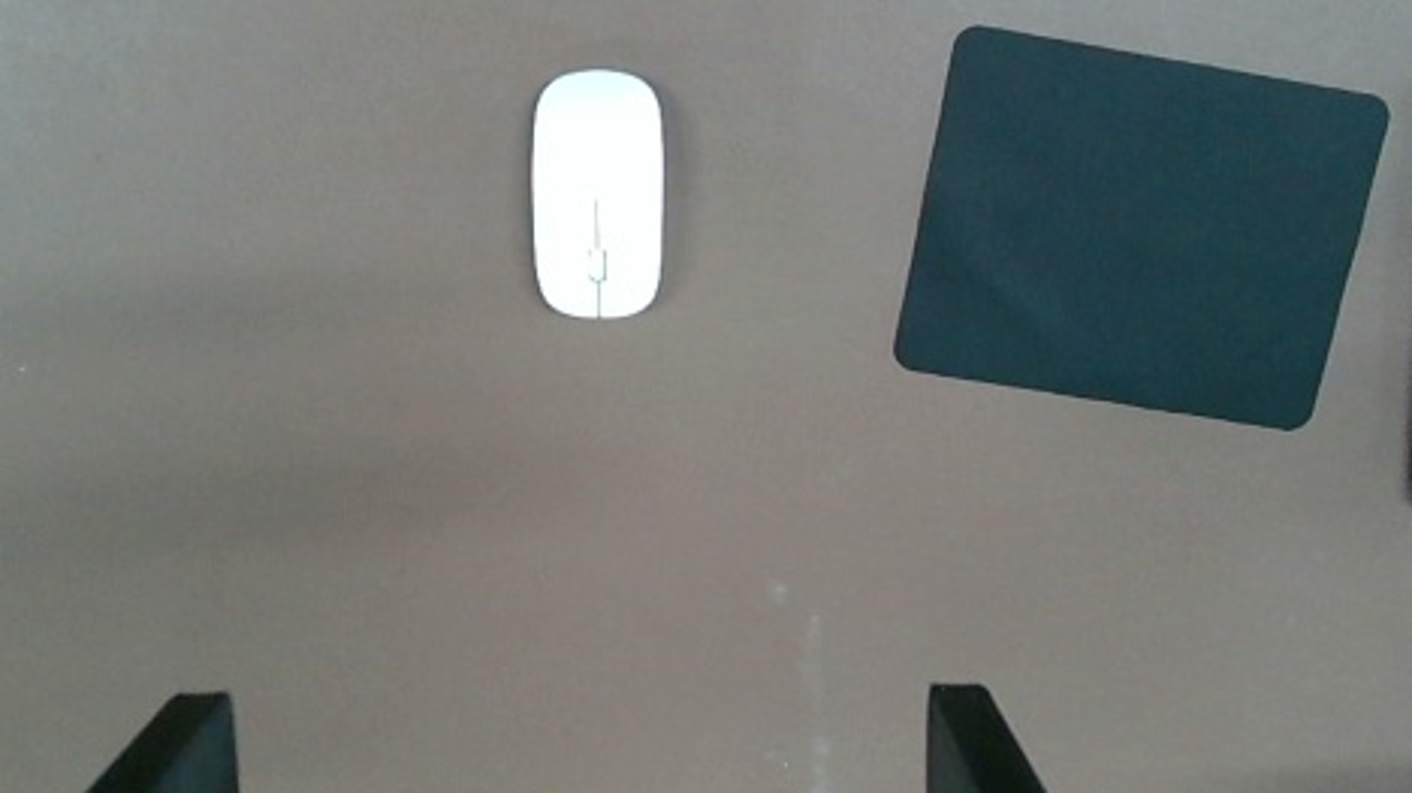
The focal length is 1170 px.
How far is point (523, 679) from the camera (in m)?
0.577
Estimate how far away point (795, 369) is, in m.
0.554
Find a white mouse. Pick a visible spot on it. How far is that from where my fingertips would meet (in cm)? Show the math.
Where the fingertips would meet: pixel (587, 711), depth ≈ 16.4 cm
White mouse: pixel (595, 134), depth ≈ 52.3 cm
Forward = object depth - fingertip depth = 52.3 - 16.4 = 35.9 cm
Right of the fingertips ≈ -1.9 cm
Down from the fingertips ≈ -12.3 cm
Total distance = sqrt(forward^2 + right^2 + down^2) = sqrt(35.9^2 + (-1.9)^2 + (-12.3)^2) = 38.0 cm
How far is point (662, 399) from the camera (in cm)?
55.6
